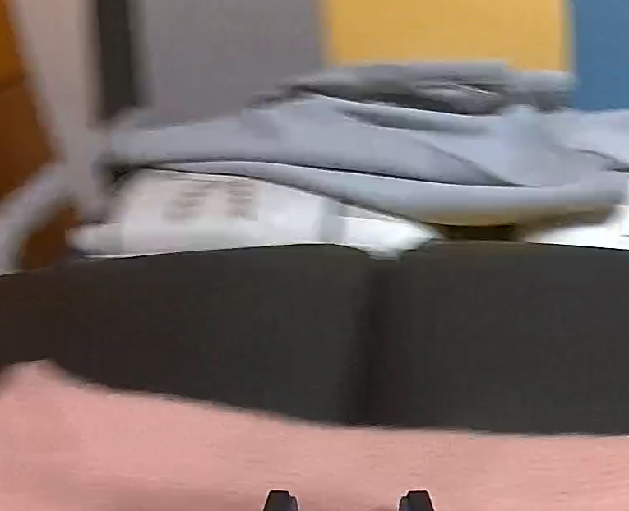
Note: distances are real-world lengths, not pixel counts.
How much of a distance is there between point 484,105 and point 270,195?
315mm

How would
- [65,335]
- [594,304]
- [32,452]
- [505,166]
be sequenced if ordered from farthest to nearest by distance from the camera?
1. [505,166]
2. [65,335]
3. [594,304]
4. [32,452]

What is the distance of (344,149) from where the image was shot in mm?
625

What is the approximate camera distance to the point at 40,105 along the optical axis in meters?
1.209

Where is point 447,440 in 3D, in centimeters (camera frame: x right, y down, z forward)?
(4.3, 5.9, 15.2)

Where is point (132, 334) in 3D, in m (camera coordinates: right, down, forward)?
(-0.110, 0.044, 0.291)

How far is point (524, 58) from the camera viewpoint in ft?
2.281

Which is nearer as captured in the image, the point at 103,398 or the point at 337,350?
the point at 103,398

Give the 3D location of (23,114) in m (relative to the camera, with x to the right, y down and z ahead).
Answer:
(-0.742, -0.400, 1.126)

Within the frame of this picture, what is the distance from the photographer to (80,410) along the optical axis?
7.47 inches

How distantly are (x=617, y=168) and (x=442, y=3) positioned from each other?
373mm

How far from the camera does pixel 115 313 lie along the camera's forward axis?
31.5cm

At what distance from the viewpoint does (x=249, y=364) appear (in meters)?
0.251

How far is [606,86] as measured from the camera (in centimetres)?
66.8

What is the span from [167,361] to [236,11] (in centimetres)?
72.3

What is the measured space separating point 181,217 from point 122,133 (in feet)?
1.020

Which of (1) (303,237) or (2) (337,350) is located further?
(1) (303,237)

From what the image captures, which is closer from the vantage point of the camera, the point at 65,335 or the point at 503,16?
the point at 65,335

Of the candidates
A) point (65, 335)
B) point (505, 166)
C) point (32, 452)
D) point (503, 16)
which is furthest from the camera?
point (503, 16)

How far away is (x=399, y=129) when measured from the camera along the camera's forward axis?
642 millimetres

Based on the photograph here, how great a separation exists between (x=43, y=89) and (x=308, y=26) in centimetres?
84.1

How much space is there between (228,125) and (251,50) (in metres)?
0.184

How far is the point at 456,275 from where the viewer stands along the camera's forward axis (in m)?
0.287
